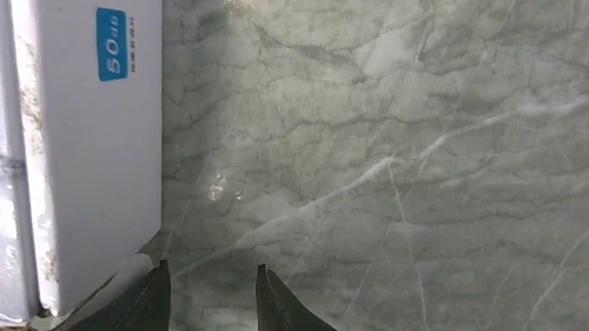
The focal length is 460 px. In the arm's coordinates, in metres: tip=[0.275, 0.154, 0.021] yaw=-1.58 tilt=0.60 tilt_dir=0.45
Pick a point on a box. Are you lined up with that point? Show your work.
Box: pixel (2, 63)
Going straight down, the gripper lands at: (221, 266)
Offset right in the picture ≈ -0.021 m
Offset up in the picture ≈ 0.067 m
Picture right, in the arm's axes = (cos(yaw), sin(yaw)) = (cos(-1.58), sin(-1.58)) = (-0.009, -1.000)
Picture up, in the arm's axes = (-sin(yaw), cos(yaw)) = (1.000, -0.009)
Move = offset right * picture right + offset up * picture up = -0.021 * (-0.009, -1.000) + 0.067 * (1.000, -0.009) = (0.067, 0.020) m
Target = tip + move = (0.275, 0.154) + (0.067, 0.020) = (0.342, 0.174) m
Distance to move = sqrt(0.067^2 + 0.020^2) = 0.070 m
Lined up (within 0.02 m)? 0.070 >= 0.02, so no
